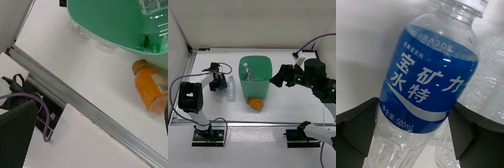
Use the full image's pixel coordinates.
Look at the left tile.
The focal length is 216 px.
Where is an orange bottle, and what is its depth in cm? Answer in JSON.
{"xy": [153, 89], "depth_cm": 43.2}
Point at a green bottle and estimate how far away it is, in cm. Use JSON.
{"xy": [152, 43], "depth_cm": 45.0}
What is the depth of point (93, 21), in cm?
35.7
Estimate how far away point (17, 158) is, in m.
0.12
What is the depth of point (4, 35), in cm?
84.1
